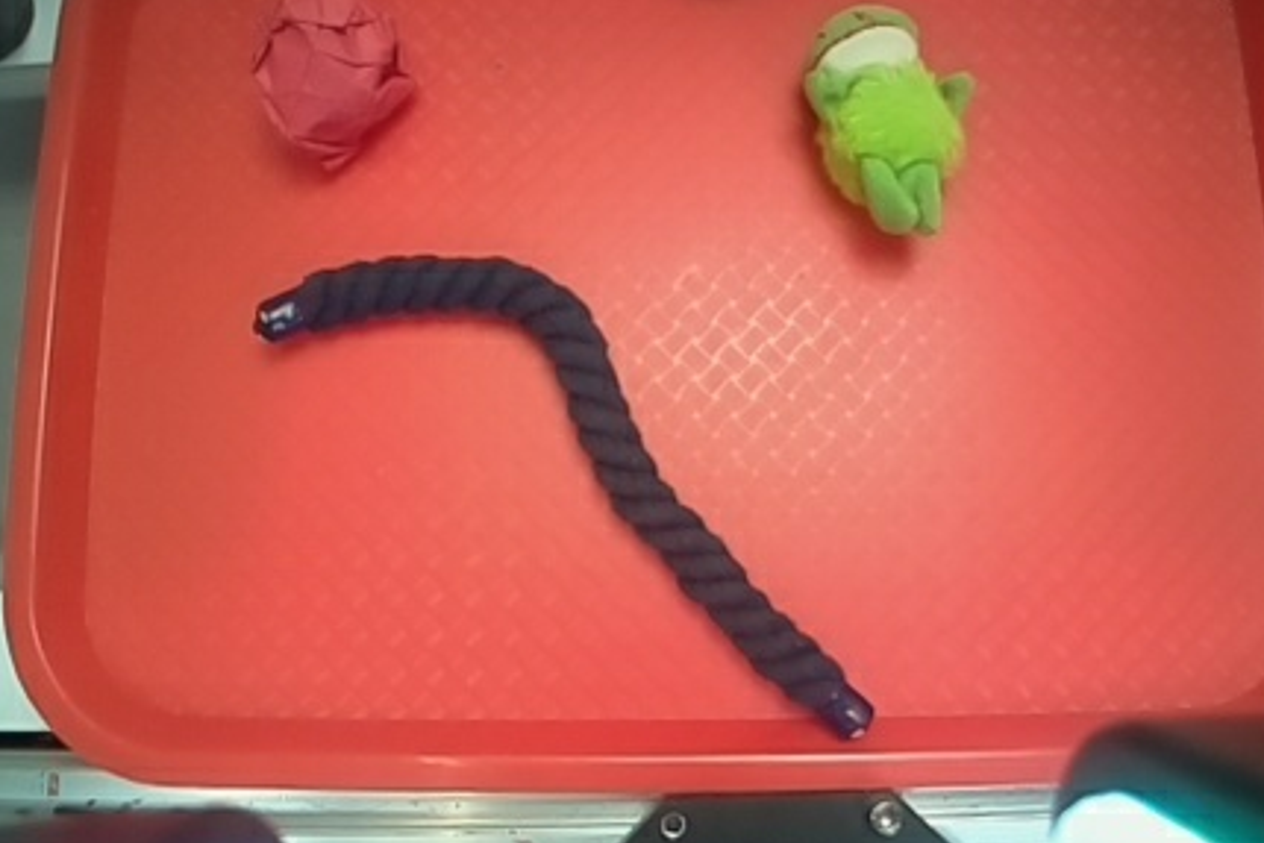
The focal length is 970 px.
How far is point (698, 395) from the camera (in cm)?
30.1
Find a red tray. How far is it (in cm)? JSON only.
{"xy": [1127, 491], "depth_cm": 30.1}
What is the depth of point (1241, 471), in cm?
30.4
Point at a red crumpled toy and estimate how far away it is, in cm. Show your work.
Position in the image: (327, 77)
Edges: (271, 125), (381, 15)
Size in the image = √((381 - 271)² + (125 - 15)²) = 156 px
Physical size ≈ 4.6 cm
Distance = focal length × physical size / size in the image = 970 × 4.6 / 156 = 28.6 cm
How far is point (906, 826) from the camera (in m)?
0.273
